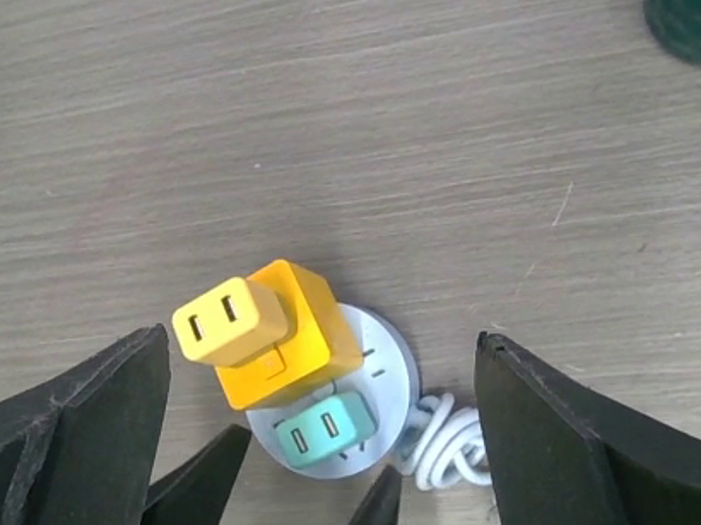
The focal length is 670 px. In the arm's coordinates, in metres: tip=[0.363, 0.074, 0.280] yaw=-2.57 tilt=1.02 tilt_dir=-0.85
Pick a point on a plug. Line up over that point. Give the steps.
Plug: at (339, 421)
Going straight down, the gripper lands at: (427, 350)
Error right in the image ≈ -0.037 m
Error up in the image ≈ -0.035 m
Image right, in the arm's axes = (cos(yaw), sin(yaw)) = (cos(-2.57), sin(-2.57)) = (-0.841, -0.541)
Image up, in the arm's axes = (-sin(yaw), cos(yaw)) = (0.541, -0.841)
Move = error right × image right + error up × image up = -0.037 × (-0.841, -0.541) + (-0.035) × (0.541, -0.841) = (0.012, 0.049) m
Goal = tip + move = (0.363, 0.074) + (0.012, 0.049) = (0.375, 0.123) m
Length of the move = √(0.012² + 0.049²) = 0.050 m
Lined up before the move (within 0.02 m)? 0.050 ≥ 0.02, so no
